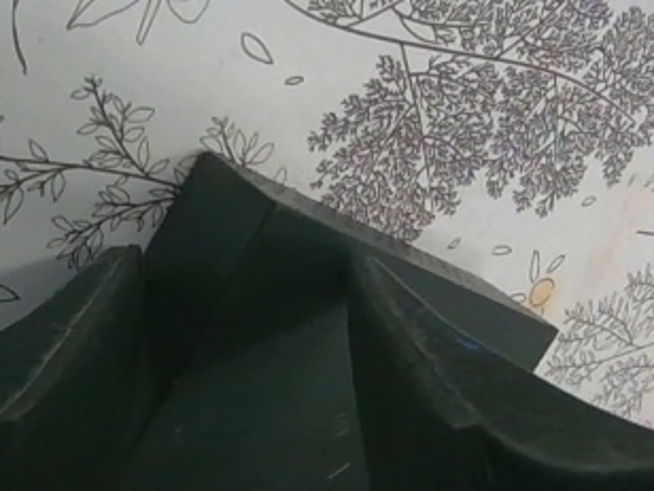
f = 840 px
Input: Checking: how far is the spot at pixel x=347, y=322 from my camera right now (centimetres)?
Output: About 14.9 cm
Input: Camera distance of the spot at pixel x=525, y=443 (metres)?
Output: About 0.071 m
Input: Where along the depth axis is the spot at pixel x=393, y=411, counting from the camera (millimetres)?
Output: About 103 mm
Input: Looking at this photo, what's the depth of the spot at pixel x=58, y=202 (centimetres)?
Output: About 13.9 cm
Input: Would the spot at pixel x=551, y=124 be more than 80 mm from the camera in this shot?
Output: Yes
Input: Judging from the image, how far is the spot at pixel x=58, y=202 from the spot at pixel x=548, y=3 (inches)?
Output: About 4.7 in
